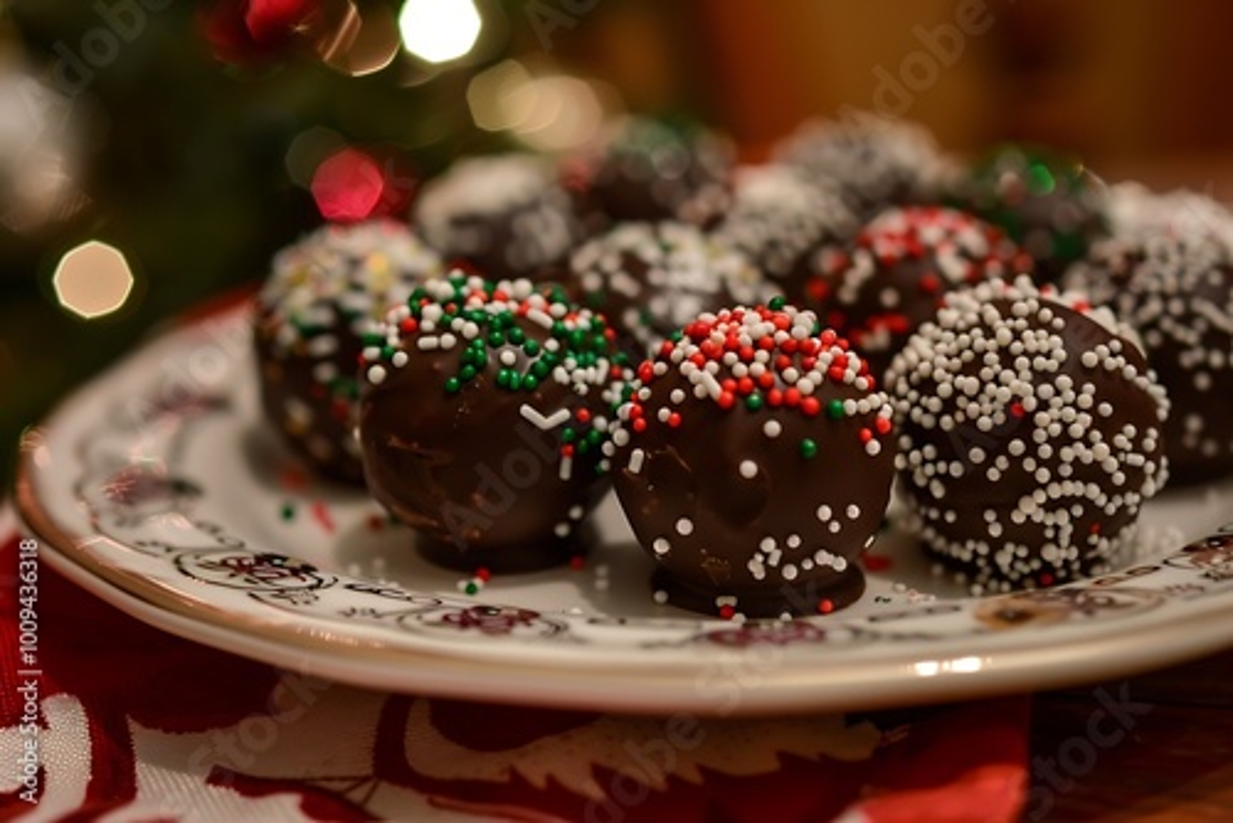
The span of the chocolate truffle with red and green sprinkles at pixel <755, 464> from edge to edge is 3.0cm.
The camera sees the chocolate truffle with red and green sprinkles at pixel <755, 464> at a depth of 22.4cm.
